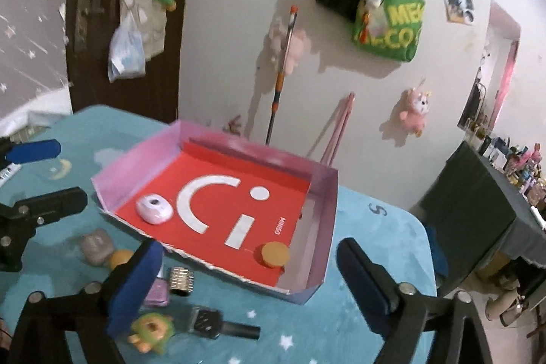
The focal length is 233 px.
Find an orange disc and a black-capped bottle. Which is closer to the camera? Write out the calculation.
Orange disc: at (275, 254), depth ≈ 28.7 cm
Black-capped bottle: at (221, 326), depth ≈ 20.5 cm
Depths: 20.5 < 28.7
Closer to the camera: black-capped bottle
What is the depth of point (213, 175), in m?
0.421
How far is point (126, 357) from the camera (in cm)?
16.5
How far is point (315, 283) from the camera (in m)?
0.229
